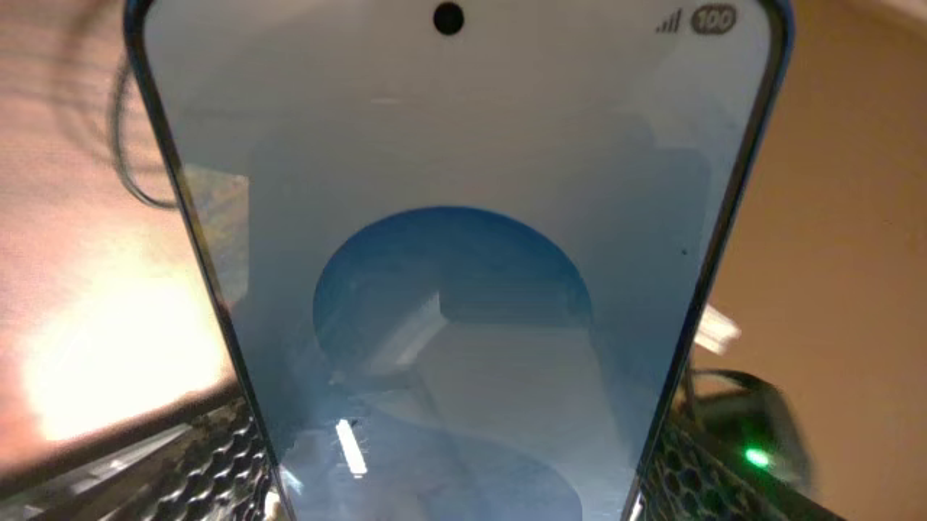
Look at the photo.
**Question:** Report fingertip-to-phone seen at <458, 165> range. Give it in millimeters.
**Answer:** roughly 57 mm

